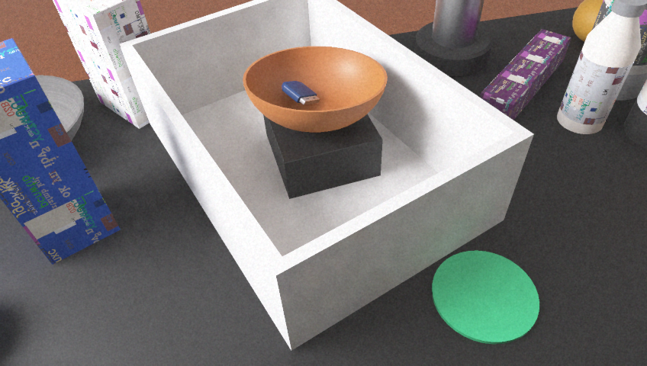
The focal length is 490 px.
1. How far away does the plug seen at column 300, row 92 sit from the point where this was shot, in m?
0.550
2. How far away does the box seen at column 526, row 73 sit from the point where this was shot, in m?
0.634
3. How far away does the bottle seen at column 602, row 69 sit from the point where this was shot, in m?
0.543
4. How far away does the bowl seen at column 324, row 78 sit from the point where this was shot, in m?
0.588
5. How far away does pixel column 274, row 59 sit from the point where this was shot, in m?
0.570
